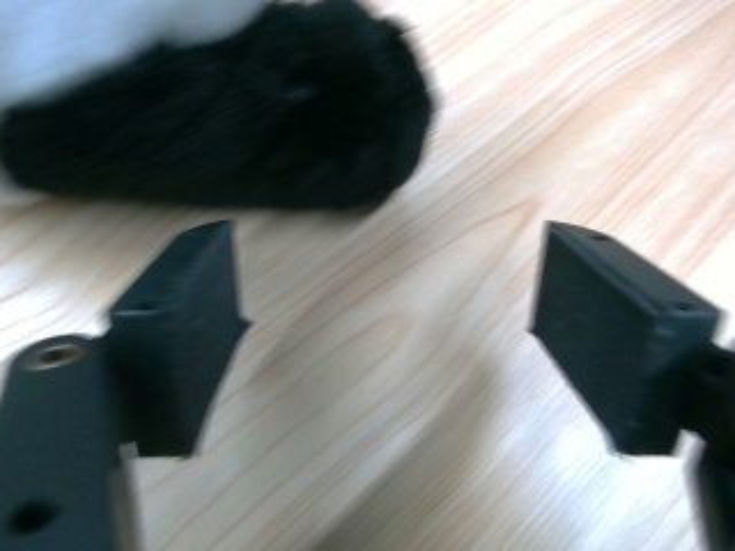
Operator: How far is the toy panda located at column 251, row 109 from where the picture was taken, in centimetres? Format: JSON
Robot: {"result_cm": 10.6}
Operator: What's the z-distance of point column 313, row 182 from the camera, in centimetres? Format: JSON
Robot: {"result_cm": 11.5}
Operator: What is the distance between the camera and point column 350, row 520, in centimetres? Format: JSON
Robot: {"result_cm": 10.1}
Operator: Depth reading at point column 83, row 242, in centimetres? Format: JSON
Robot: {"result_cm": 12.2}
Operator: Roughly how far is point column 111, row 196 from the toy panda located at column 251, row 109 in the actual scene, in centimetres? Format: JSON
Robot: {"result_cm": 4.1}
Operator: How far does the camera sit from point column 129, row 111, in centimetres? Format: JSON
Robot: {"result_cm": 10.4}
